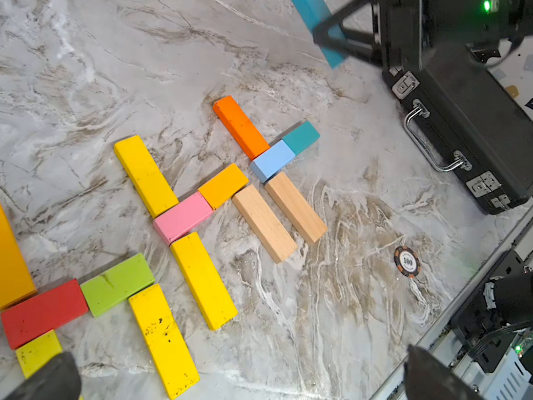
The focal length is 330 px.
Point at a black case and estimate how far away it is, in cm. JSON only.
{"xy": [488, 138], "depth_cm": 52.3}
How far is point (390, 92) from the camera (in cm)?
60.9
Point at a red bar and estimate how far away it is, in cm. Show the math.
Pixel: (44, 312)
Edge pixels: (34, 295), (51, 329)
Span in the image = sqrt((51 - 34)^2 + (329 - 295)^2) = 38 px
Physical span ≈ 3.1 cm
Depth = focal length * physical span / span in the image = 330 * 3.1 / 38 = 26.9 cm
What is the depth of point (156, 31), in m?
0.475
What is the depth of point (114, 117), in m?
0.392
